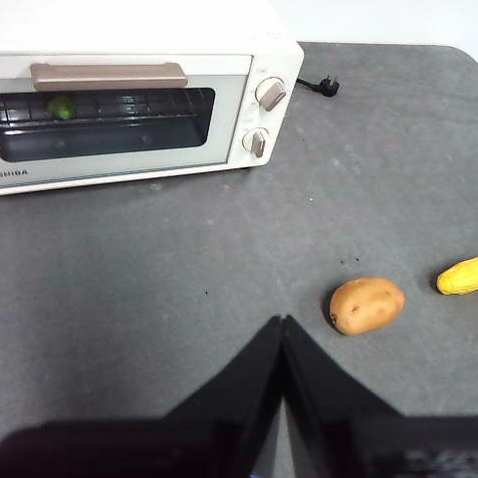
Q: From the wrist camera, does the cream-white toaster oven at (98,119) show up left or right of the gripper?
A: left
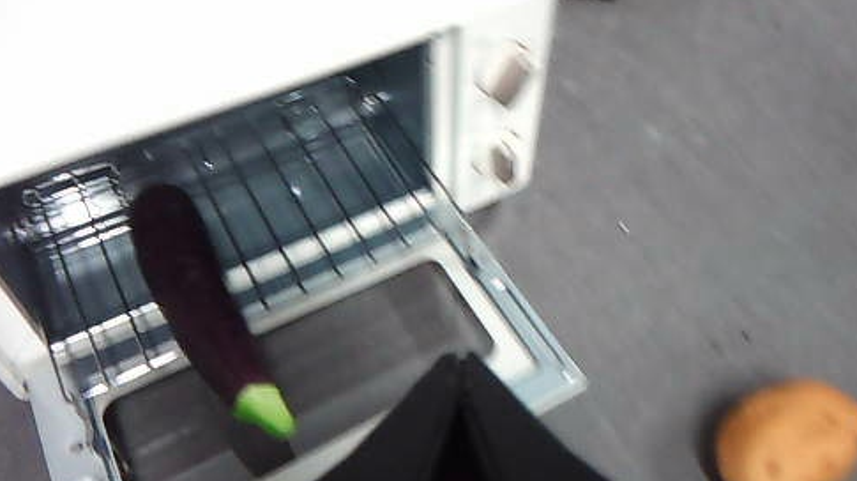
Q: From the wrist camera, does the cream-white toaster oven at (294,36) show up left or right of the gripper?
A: left
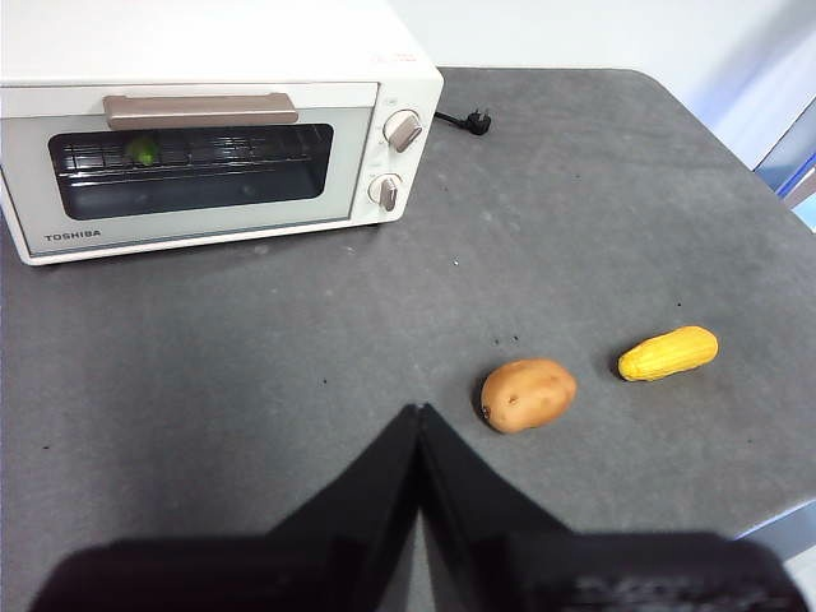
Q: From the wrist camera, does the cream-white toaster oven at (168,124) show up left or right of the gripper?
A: left
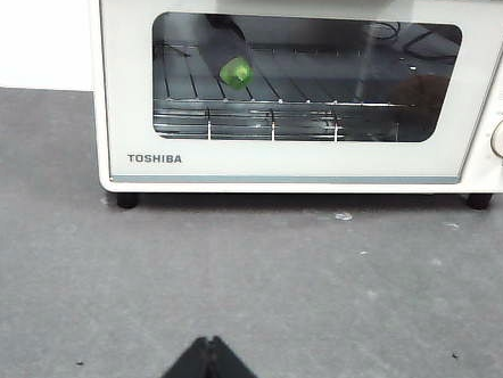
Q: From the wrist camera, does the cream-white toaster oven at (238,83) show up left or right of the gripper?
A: right
